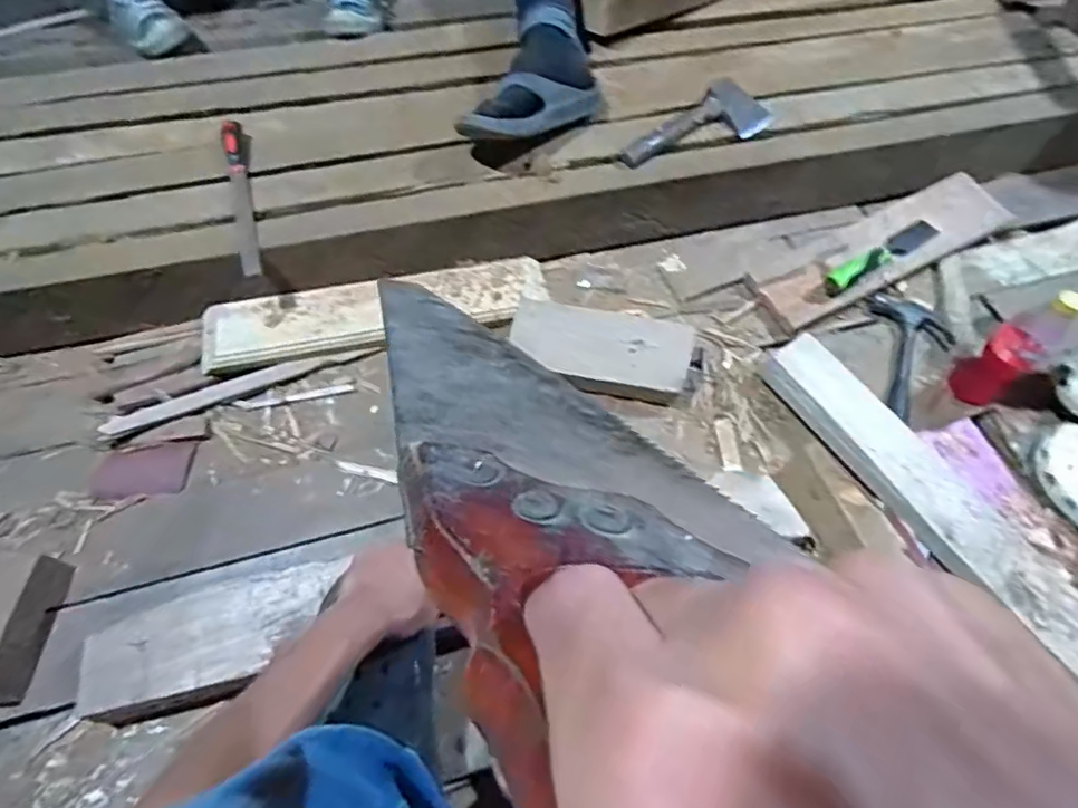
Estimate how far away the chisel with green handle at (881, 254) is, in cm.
98.5
